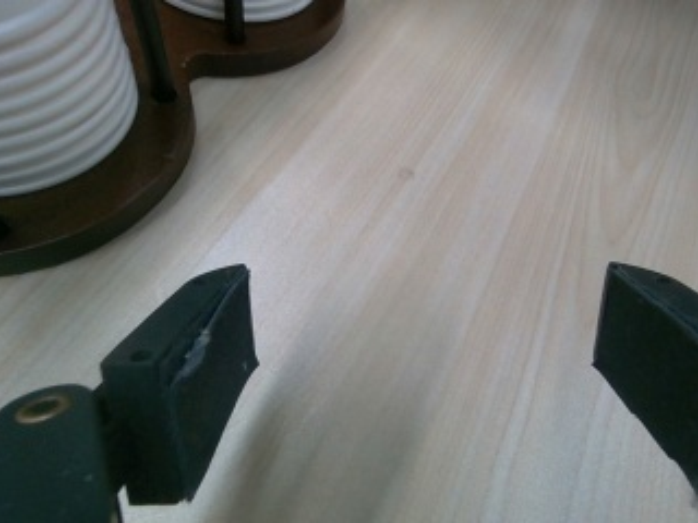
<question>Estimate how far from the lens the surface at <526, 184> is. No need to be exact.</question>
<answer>Close to 180 millimeters.</answer>
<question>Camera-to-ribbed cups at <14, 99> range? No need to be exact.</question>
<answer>Looks like 111 millimeters.</answer>
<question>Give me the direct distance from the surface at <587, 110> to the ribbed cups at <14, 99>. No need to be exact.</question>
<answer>212 millimeters</answer>
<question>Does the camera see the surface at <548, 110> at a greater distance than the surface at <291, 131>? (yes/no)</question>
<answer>Yes</answer>
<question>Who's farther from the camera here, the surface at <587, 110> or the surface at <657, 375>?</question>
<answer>It would be the surface at <587, 110>.</answer>
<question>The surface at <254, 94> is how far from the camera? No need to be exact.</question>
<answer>179 millimeters from the camera.</answer>
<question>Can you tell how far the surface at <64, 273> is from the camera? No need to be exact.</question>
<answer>Depth: 136 millimeters.</answer>
